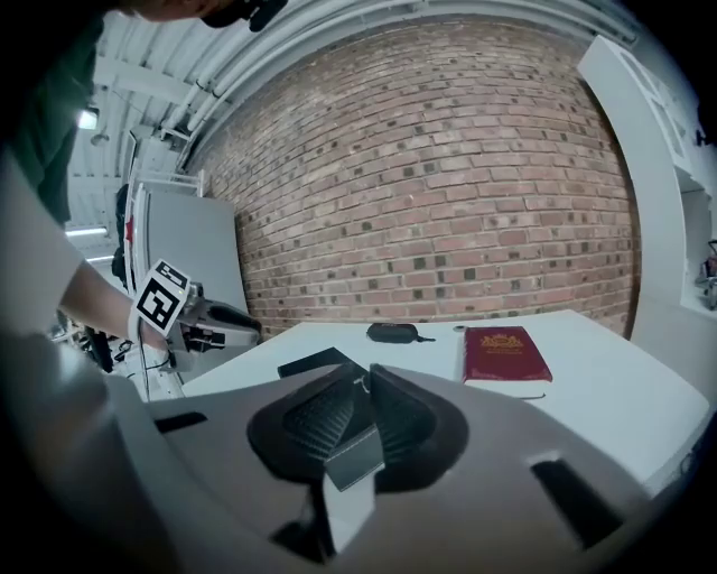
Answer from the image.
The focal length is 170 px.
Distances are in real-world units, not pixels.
Question: Tell me the distance between the spot at pixel (433, 224) and the spot at pixel (259, 309).
Answer: 107.1 centimetres

Question: Find the distance between the spot at pixel (232, 168) and the camera.
Answer: 90.9 centimetres

Question: Tell which is farther away: the spot at pixel (259, 309) or the spot at pixel (433, 224).
Answer: the spot at pixel (259, 309)

